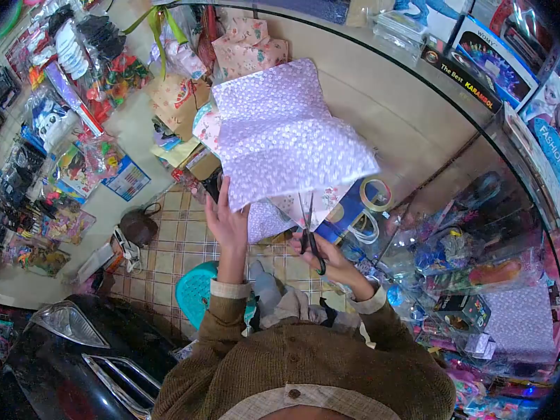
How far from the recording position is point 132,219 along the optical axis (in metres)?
1.381

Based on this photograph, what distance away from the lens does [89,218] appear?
1058 millimetres

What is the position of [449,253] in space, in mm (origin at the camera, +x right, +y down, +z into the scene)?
(323, 84, 310)

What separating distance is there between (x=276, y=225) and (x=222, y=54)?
87.8 centimetres

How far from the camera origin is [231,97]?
1.867ft

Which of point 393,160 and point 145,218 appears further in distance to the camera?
point 145,218

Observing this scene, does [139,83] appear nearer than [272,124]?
No

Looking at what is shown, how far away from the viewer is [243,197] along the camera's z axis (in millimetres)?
402

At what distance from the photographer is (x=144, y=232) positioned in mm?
1422

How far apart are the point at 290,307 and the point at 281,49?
2.106 ft

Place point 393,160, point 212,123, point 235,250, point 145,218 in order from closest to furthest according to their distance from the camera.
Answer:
point 235,250 → point 393,160 → point 212,123 → point 145,218

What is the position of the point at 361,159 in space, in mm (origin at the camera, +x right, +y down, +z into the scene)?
(167, -104, 412)

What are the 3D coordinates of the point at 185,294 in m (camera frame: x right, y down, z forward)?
(-0.437, 0.395, 0.874)

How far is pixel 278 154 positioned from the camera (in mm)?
452

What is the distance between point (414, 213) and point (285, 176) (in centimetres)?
42.6

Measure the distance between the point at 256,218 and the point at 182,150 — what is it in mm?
560

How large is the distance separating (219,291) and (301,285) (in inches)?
42.52

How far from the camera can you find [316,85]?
52.8cm

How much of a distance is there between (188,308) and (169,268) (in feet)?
2.260

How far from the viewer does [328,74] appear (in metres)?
0.498

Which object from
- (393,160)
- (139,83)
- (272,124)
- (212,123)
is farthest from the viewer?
(139,83)

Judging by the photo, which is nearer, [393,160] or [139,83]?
[393,160]

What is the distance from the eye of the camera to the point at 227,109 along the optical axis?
1.978 ft
